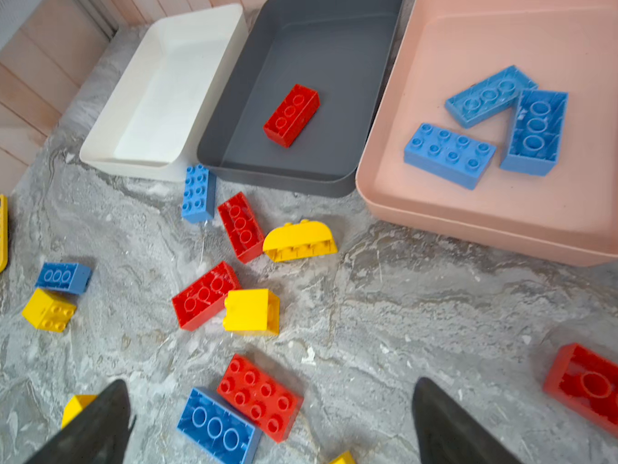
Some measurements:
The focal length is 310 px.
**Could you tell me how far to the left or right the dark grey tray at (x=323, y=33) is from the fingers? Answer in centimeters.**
right 7.8

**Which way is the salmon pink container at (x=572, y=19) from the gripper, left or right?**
right

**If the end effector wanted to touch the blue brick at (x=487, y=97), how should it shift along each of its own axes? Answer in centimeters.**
right 20.6, then up 5.5, then forward 23.7

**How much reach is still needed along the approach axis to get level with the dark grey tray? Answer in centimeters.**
41.5

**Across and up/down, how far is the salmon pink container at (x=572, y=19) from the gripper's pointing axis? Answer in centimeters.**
right 29.9, then up 11.7

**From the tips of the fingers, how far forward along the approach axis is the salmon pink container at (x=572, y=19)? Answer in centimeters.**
28.2

